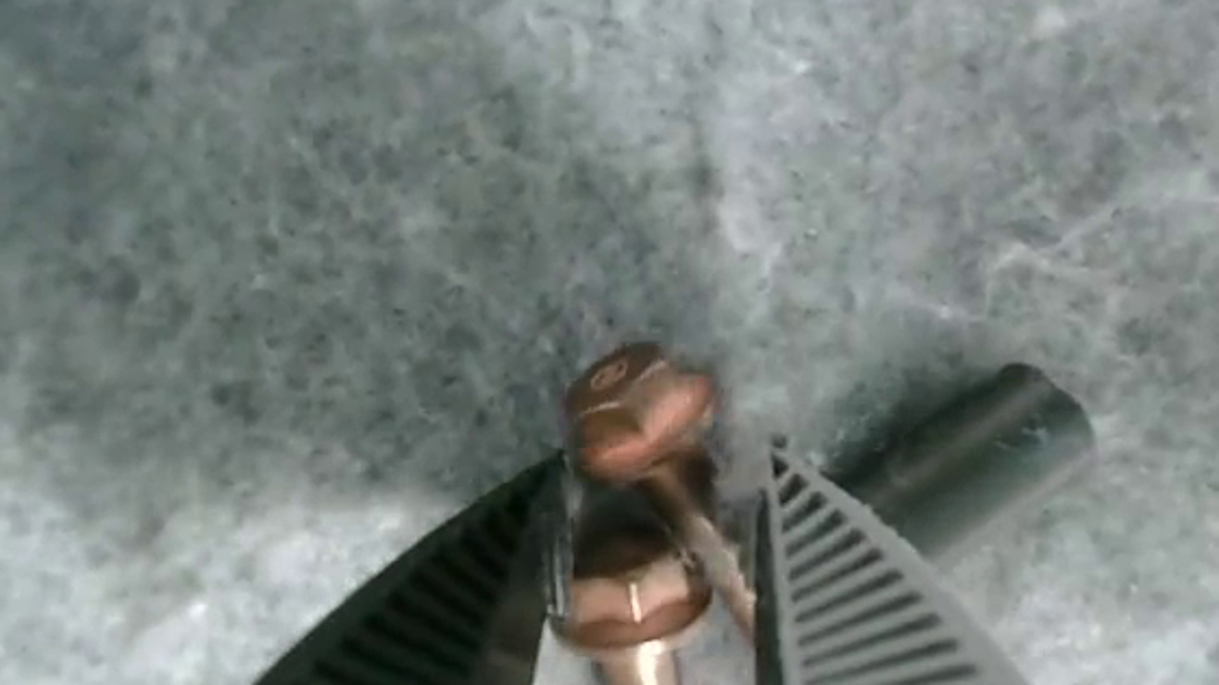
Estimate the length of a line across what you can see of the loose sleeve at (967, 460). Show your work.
Actual span ≈ 1.6 cm
Edges: (933, 407), (1000, 511)
Apparent span = √((1000 - 933)² + (511 - 407)²) = 124 px
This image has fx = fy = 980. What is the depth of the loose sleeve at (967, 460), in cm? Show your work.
Distance = focal length · actual span / apparent span = 980 · 1.6 / 124 = 12.6 cm
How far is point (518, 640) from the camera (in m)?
0.107
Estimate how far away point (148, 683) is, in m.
0.115
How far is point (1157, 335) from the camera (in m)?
0.142
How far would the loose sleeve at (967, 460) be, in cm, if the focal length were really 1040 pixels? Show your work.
Distance = focal length · actual span / apparent span = 1040 · 1.6 / 124 = 13.4 cm
